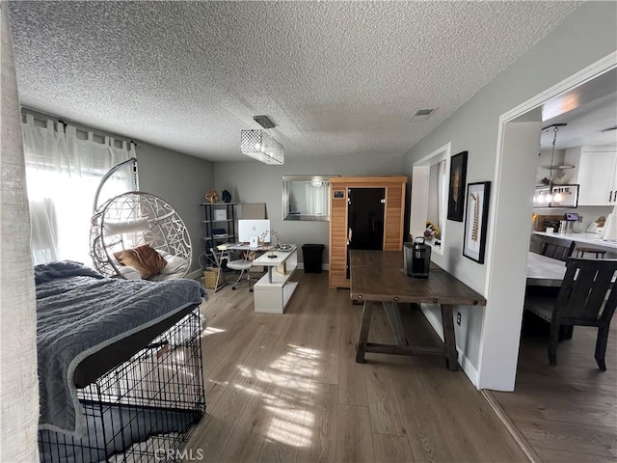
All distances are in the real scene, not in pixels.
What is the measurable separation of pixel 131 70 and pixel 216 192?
3.50 metres

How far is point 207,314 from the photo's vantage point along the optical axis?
10.7ft

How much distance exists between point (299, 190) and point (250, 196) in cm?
111

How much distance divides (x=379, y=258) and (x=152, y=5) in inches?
118

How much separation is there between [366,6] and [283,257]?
9.98 feet

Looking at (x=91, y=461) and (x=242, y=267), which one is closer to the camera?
(x=91, y=461)

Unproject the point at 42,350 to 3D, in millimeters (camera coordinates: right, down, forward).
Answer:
(-1011, 453, 926)

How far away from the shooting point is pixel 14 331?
494 millimetres

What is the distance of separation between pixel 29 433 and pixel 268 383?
175 centimetres

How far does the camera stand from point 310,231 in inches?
208

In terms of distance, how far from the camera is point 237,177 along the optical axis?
5406 millimetres

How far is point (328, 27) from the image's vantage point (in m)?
1.24

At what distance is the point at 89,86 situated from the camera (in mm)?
1846

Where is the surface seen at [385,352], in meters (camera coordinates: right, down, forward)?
(0.71, 1.11, 2.24)

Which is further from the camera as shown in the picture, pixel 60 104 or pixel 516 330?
pixel 60 104

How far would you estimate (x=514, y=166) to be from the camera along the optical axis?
1.65m

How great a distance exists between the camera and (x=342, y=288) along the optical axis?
4219 mm

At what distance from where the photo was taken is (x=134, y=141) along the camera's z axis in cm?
346

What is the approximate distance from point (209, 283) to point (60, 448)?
281 cm

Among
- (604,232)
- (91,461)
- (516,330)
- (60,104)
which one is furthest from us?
(604,232)

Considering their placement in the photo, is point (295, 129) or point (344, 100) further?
point (295, 129)

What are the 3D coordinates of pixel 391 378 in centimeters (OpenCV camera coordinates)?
(71, 126, 208)

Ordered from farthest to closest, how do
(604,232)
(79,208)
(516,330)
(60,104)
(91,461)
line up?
(604,232) → (79,208) → (60,104) → (516,330) → (91,461)
